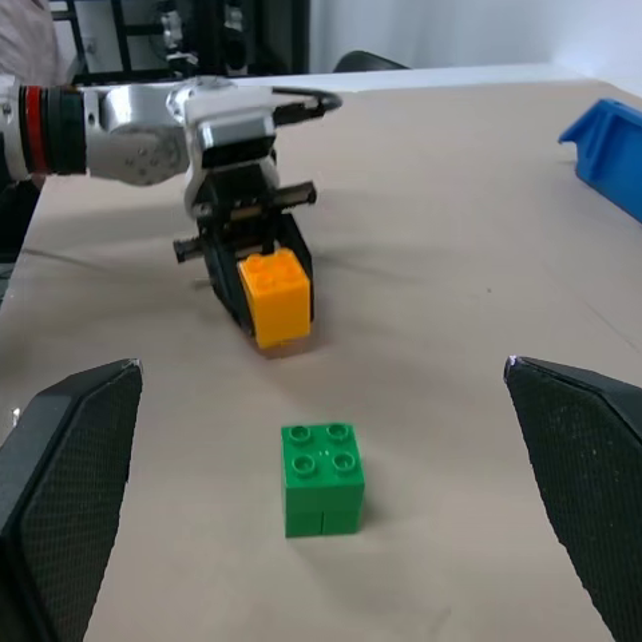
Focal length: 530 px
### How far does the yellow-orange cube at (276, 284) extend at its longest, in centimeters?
around 5.0 cm

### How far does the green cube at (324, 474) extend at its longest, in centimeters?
around 4.6 cm

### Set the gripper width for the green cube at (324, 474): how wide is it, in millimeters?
Probably around 30 mm.

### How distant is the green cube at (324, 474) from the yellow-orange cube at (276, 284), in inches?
Around 4.6 in.

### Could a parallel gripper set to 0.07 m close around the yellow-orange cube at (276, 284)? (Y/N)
Y

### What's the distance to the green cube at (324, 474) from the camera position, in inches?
7.9 in, roughly.

